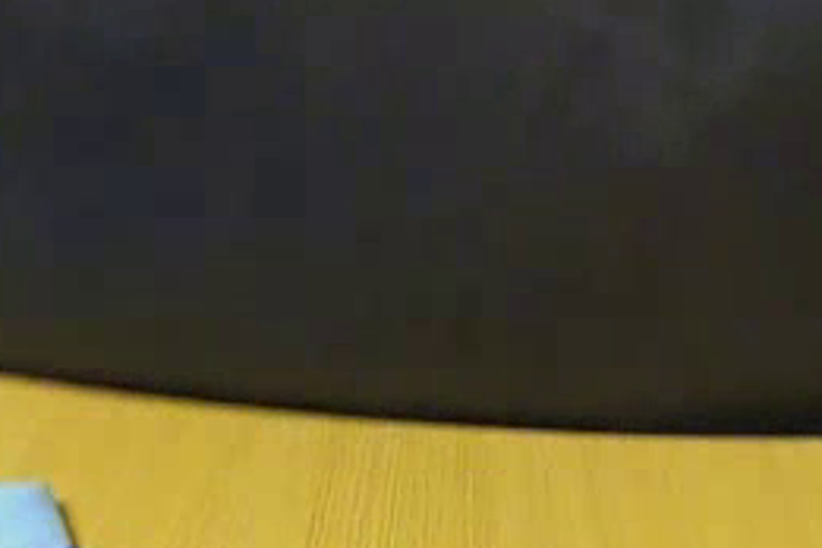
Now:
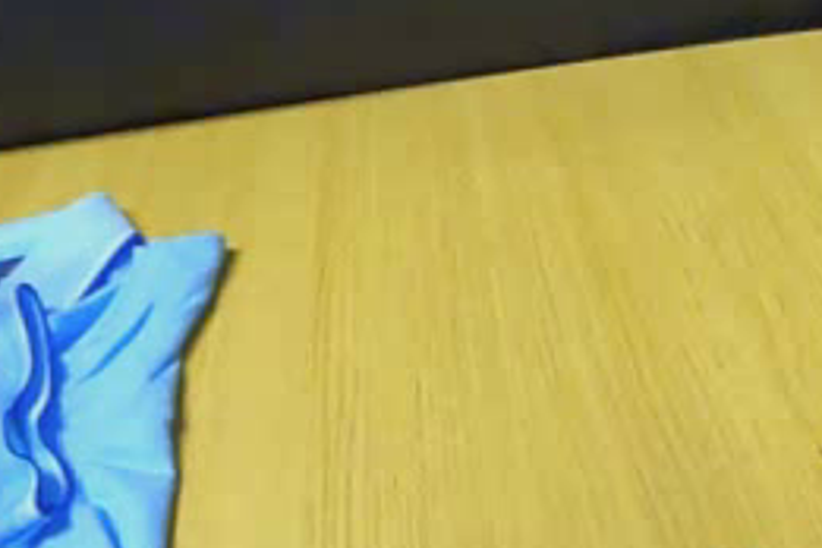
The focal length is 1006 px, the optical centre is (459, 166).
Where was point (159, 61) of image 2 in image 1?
[137, 316]
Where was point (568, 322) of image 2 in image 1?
out of view
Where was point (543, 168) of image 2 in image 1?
out of view
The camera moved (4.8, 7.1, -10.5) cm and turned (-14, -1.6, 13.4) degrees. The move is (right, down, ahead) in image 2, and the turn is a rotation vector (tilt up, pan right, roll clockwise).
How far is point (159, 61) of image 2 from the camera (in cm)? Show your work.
In image 1: (137, 316)
Lens distortion: too large to triangulate
Depth ≈ 57.8 cm
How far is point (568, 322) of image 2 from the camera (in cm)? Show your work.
In image 1: out of view, so can't triangulate
Depth ≈ 41.2 cm
